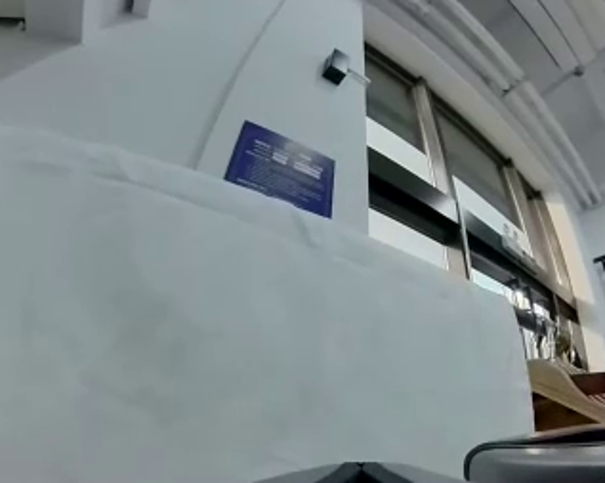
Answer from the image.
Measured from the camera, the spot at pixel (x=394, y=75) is 2.81 meters away.
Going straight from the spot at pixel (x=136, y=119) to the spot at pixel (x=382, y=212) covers 1.24 meters.
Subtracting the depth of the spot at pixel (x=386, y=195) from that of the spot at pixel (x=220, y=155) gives -0.80 meters.
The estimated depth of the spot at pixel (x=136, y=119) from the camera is 0.73 meters.
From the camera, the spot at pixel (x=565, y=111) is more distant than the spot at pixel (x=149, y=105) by 2.56 meters.
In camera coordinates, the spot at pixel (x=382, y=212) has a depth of 1.60 meters.
